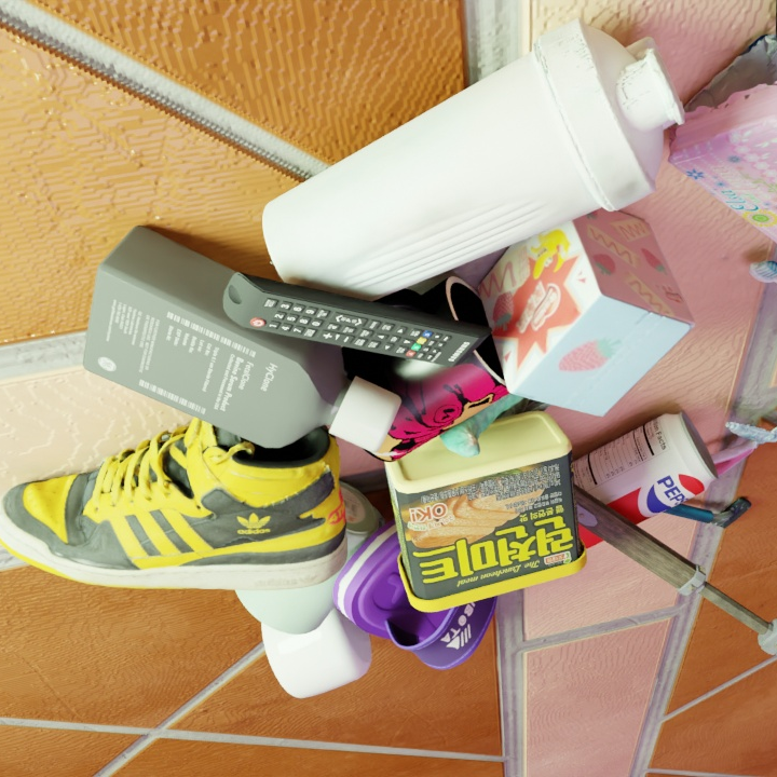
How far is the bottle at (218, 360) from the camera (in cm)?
56.3
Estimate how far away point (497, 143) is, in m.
0.470
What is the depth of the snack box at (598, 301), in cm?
61.0
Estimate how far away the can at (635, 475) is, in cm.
81.5
